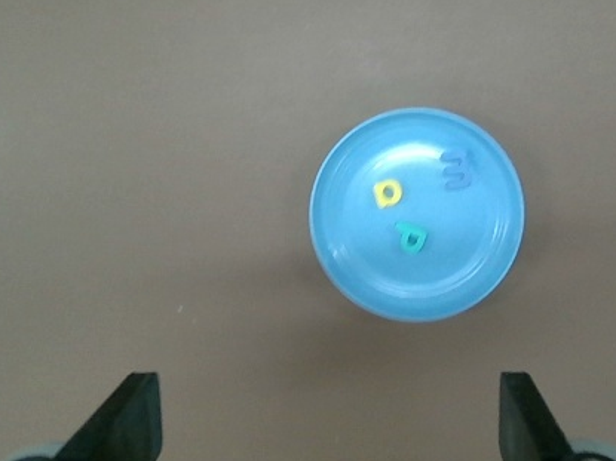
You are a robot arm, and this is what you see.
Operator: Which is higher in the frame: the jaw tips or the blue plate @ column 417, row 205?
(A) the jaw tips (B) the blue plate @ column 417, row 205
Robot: B
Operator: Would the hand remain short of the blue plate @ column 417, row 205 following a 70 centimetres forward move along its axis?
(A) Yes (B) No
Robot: B
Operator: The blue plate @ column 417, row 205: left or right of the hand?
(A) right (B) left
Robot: A
